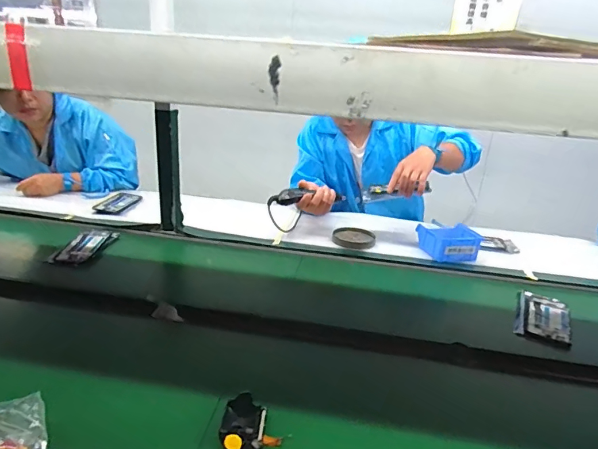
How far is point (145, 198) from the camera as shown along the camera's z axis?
1.313 meters

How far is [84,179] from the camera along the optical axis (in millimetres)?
1362

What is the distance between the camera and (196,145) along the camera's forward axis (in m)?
2.131

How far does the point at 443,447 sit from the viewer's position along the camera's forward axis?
0.548m

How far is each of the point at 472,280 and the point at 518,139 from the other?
172.9 cm

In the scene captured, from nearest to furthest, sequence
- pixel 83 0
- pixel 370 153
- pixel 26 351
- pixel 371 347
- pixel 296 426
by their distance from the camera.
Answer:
pixel 296 426
pixel 371 347
pixel 26 351
pixel 370 153
pixel 83 0

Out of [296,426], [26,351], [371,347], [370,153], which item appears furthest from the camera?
[370,153]

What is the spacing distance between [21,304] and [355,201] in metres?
0.946

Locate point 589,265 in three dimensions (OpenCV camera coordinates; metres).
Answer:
(0.767, 0.107, 1.136)

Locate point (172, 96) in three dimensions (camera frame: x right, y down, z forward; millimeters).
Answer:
(-95, -95, 322)

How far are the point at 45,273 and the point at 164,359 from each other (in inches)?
13.28

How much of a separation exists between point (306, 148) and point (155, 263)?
24.05 inches

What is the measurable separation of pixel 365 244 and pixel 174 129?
555 mm

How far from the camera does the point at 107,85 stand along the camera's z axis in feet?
1.058

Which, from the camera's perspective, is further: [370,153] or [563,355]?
[370,153]

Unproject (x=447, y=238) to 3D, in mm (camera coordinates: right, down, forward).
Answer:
(360, 34, 1044)

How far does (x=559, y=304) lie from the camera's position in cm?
89.6

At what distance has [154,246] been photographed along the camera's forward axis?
108.5 centimetres

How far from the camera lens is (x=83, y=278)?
0.982 meters

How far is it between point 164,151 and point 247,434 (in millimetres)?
708

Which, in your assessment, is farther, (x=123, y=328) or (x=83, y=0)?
(x=83, y=0)

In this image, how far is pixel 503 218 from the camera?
2.660 meters

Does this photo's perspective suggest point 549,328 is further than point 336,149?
No
